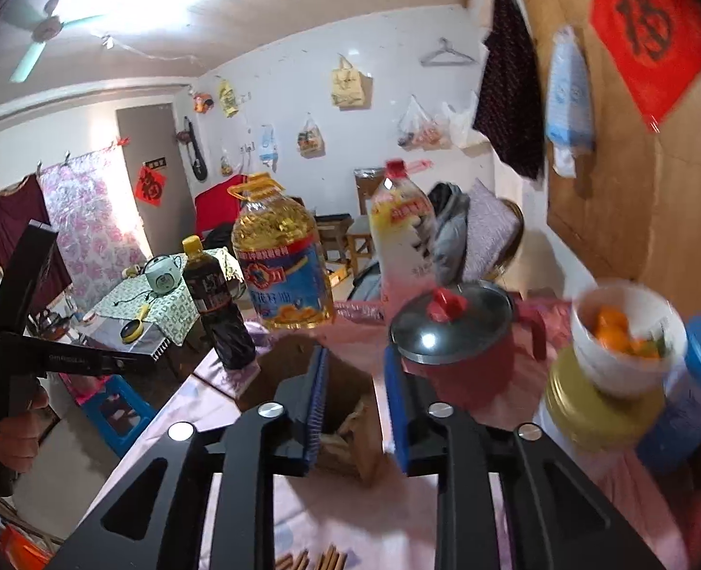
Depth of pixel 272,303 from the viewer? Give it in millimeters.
536 mm
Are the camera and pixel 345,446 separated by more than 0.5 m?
No
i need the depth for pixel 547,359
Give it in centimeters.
37.0 cm
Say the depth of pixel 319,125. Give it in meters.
2.235 m
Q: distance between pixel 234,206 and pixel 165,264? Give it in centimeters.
118.0 cm
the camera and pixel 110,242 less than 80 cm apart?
No
